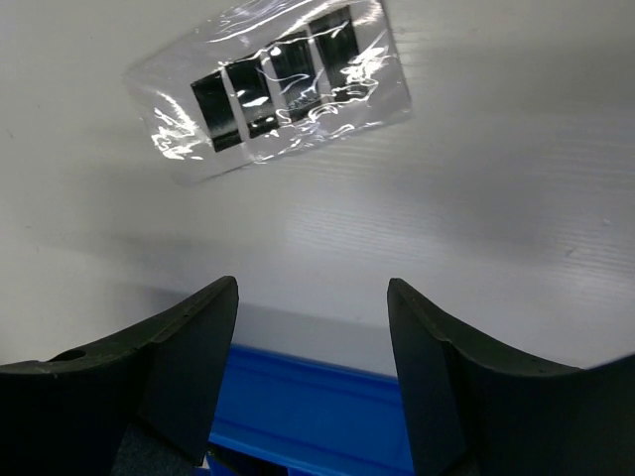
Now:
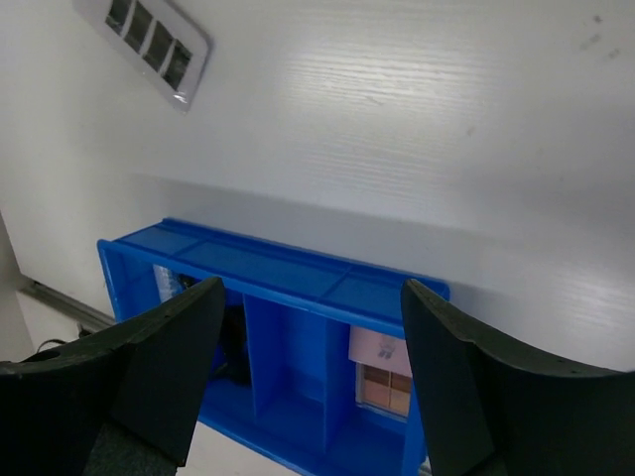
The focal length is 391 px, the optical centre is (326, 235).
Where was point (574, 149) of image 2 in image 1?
out of view
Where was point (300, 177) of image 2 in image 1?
[333, 294]
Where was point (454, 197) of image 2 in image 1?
[545, 324]
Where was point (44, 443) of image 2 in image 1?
on the gripper
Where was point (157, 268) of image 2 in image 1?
hidden
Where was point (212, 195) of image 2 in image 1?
hidden
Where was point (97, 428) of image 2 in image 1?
on the gripper
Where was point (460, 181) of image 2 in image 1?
[554, 308]
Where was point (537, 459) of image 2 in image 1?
on the gripper
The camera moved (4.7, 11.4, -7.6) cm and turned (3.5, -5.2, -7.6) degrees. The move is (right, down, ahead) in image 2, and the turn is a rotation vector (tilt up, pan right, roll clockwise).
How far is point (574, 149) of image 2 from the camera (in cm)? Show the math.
Match in image 1: out of view, so can't triangulate
Depth by eye ≈ 24.5 cm
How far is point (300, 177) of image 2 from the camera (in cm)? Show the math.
Match in image 1: (333, 294)
Lens distortion: small
Corrected for the turn = (333, 294) rotated by (-3.5, 5.2, 7.6) degrees = (359, 322)
Shift in y = 322 - 177 = 145 px
Pixels from centre = 322 - 235 = 87 px
Depth = (focal length · move down - pixels from centre · move ahead) / shift = (391 · 11.4 - 87 · (-7.6)) / 145 = (4457.4 - (-661.2)) / 145 = 5118.6 / 145 = 35.3 cm
